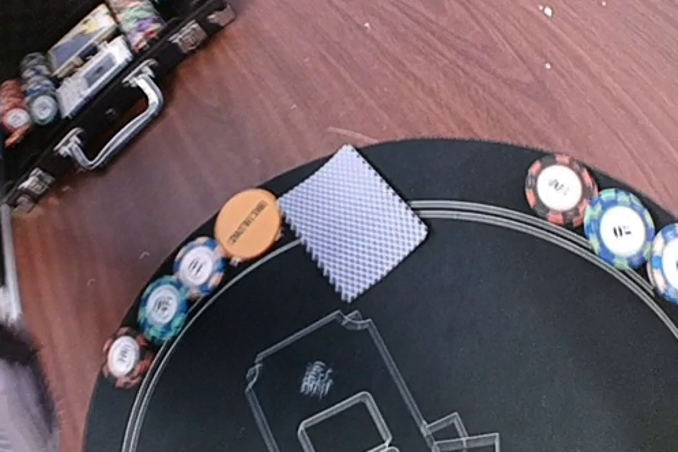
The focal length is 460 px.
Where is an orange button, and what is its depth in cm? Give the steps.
Location: (248, 222)
Endpoints: (216, 240), (280, 209)
Apparent size = √((280 - 216)² + (240 - 209)²) = 71 px
True size ≈ 4.9 cm
Distance from the camera = focal length · true size / apparent size = 460 · 4.9 / 71 = 31.7 cm
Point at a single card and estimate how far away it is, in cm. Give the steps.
Location: (354, 221)
Endpoints: (310, 255), (393, 188)
Apparent size = √((393 - 310)² + (255 - 188)²) = 107 px
True size ≈ 6.6 cm
Distance from the camera = focal length · true size / apparent size = 460 · 6.6 / 107 = 28.4 cm
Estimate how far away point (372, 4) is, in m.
0.345
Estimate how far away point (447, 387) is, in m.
0.234
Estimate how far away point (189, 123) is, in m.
0.369
